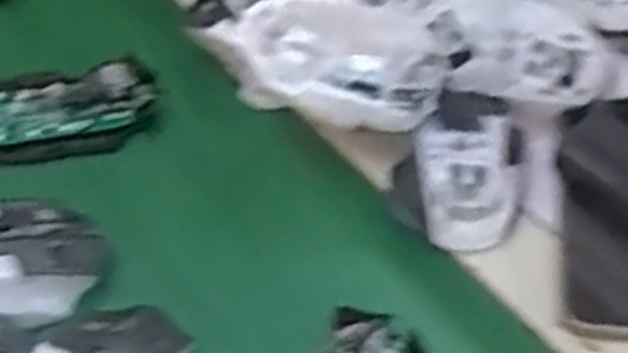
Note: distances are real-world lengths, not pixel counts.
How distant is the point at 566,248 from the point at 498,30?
0.133 m

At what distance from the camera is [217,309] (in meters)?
0.543

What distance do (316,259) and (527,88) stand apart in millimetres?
158

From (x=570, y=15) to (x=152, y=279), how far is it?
0.288 m

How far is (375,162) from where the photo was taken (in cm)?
57.7

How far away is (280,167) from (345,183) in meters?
0.045

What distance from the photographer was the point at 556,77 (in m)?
0.580

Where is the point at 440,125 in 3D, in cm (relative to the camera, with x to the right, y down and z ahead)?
(7.0, -2.9, 55.1)

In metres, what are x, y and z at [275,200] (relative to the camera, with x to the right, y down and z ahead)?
(-0.021, 0.014, 0.583)

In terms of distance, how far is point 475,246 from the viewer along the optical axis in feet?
1.758

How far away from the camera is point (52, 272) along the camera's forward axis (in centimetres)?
51.8

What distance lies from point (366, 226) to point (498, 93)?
11.5cm

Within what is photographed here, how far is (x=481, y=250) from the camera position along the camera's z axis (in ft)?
1.759

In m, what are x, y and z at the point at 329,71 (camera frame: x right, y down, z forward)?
(0.010, -0.061, 0.584)

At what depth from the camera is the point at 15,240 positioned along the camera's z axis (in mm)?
514

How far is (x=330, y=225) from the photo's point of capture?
22.28 inches

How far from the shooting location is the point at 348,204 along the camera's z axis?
22.41 inches

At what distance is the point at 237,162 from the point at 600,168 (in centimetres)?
21.4
